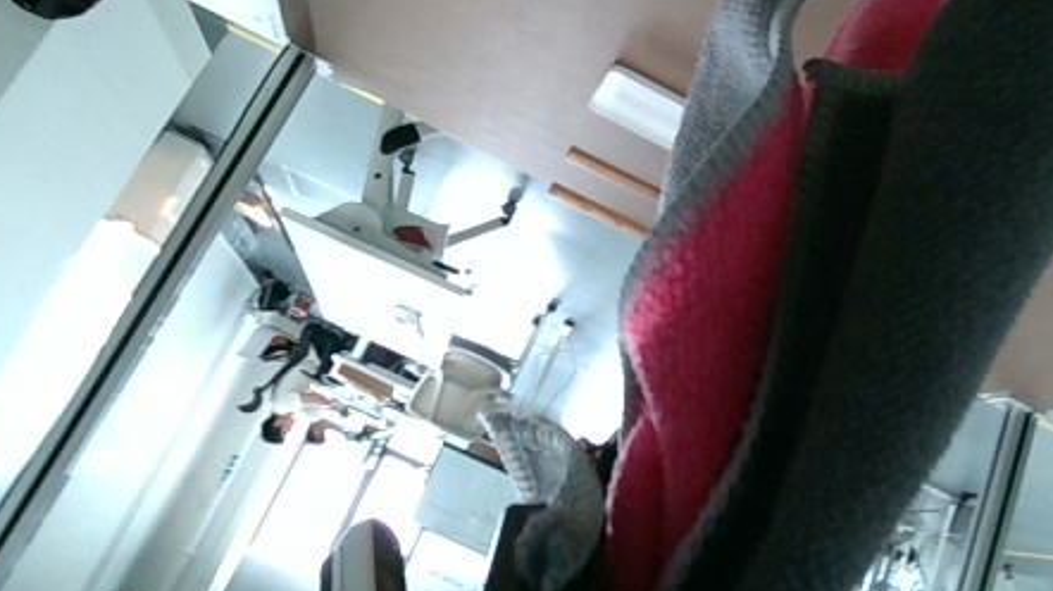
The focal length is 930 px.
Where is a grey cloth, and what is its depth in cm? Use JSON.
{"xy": [1025, 79], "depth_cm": 13.8}
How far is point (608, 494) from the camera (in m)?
0.16
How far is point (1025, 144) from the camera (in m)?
0.14
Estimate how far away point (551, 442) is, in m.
0.17
